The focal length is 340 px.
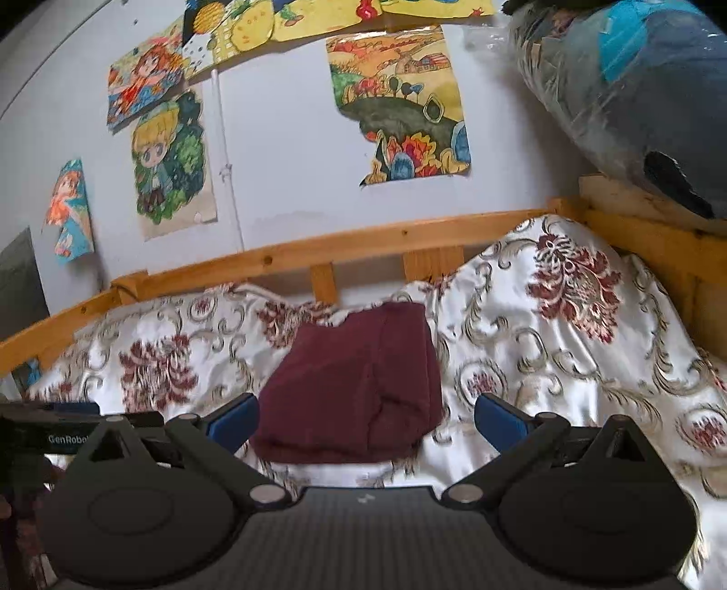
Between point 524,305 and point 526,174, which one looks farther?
point 526,174

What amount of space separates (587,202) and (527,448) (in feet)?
2.19

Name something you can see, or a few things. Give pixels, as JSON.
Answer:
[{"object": "wooden side rail", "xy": [658, 235]}]

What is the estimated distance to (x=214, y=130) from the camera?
2.140 ft

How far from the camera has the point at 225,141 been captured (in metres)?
0.66

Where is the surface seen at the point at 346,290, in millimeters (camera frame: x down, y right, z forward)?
(-52, -44, 704)

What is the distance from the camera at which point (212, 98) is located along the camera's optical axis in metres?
0.62

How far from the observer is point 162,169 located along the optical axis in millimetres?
690

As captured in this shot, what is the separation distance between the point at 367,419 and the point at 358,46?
28.70 inches

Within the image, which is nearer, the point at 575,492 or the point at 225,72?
the point at 575,492

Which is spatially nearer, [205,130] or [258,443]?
[258,443]

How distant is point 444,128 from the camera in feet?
2.01

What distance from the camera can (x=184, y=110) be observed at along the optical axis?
635 mm

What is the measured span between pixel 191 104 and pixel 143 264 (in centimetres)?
45.1

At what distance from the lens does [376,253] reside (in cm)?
64.7

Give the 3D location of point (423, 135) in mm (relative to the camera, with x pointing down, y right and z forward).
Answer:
(-375, 117, 623)

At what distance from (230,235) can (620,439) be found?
2.646ft

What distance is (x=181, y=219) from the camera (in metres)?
0.73
